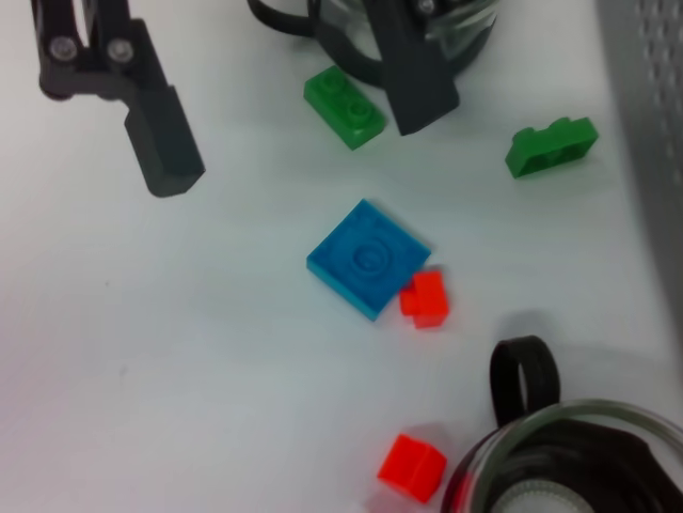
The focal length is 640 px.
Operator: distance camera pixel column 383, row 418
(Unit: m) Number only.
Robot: 0.214
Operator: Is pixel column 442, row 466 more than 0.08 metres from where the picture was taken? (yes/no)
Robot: Yes
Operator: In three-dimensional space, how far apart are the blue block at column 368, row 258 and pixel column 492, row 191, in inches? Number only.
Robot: 2.4
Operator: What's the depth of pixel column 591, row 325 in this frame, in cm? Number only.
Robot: 23.2
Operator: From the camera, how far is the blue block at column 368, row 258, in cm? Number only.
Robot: 22.4
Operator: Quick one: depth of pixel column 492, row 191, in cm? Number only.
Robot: 25.1
